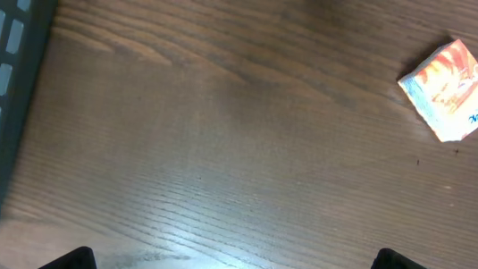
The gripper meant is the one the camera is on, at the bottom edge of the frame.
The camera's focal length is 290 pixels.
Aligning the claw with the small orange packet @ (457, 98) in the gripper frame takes 0.20m to the right and 0.01m up.
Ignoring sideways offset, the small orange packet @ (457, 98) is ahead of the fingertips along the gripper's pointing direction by 0.18m.
